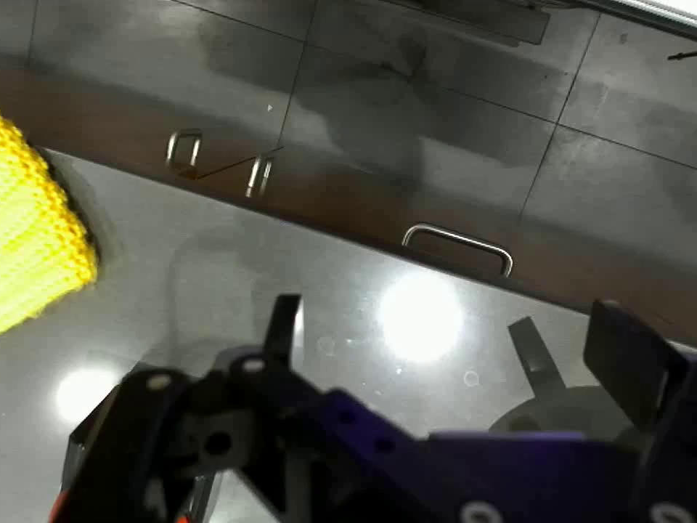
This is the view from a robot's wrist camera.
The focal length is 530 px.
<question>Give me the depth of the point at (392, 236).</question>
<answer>approx. 4.3 ft</answer>
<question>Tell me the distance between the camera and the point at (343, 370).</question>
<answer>approx. 1.3 ft</answer>
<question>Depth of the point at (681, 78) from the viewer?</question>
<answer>approx. 4.0 ft</answer>
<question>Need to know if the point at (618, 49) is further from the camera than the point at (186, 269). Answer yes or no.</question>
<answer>yes</answer>
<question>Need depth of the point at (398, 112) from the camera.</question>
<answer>approx. 4.1 ft</answer>
